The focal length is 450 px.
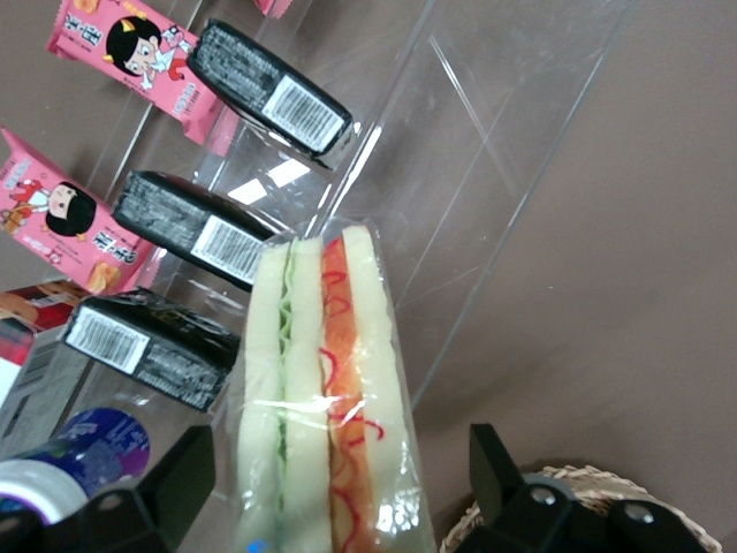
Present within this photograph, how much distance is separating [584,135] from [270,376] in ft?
1.007

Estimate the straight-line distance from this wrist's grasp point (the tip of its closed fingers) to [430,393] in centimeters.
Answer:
20.9

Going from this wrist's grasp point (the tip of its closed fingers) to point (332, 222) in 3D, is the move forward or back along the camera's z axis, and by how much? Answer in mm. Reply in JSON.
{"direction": "forward", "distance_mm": 41}

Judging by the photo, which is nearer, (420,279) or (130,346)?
(130,346)

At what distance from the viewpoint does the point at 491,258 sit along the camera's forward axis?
34.4 cm

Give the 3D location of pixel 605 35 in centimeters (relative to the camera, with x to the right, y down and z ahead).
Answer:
(17.4, -18.2, 33.0)

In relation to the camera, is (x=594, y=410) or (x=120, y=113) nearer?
(x=120, y=113)

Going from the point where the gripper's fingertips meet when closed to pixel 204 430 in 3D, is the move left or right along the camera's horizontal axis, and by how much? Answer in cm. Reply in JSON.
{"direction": "left", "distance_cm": 4.2}

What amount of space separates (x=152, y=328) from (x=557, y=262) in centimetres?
28.6

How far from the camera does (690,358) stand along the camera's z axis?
0.355 metres

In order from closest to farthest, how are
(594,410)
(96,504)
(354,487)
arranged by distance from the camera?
(96,504) → (354,487) → (594,410)

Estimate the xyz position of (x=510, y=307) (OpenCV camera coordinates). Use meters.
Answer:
(0.107, 0.023, 0.348)

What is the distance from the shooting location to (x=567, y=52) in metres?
0.331

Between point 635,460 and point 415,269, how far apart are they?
242 millimetres

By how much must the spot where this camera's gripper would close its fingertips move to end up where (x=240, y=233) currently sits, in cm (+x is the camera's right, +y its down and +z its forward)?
(-5.0, -7.3, 4.4)

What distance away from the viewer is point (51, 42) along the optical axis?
0.267 m

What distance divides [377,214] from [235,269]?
6.26 inches

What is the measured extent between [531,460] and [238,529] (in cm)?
30.2

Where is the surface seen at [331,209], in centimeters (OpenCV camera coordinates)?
(-3.1, -5.0, 32.5)

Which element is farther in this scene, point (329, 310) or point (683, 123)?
point (683, 123)

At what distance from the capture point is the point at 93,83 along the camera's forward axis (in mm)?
325

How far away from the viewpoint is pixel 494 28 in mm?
328

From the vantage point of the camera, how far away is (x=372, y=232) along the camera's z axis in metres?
0.189

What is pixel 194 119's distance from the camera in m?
0.269

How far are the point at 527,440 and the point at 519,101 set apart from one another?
267mm

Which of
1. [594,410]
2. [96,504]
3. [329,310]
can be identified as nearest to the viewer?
[96,504]

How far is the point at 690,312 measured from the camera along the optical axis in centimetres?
35.1
